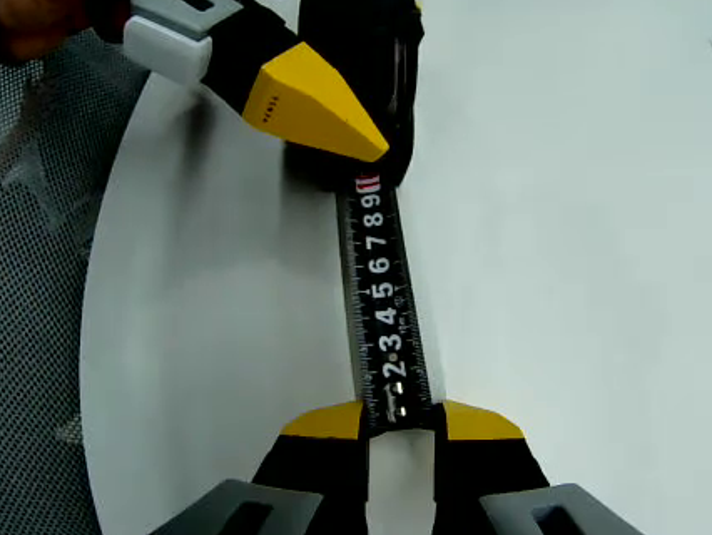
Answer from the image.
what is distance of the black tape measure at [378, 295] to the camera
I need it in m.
Around 0.120 meters.
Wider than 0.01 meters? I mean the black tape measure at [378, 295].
Yes.
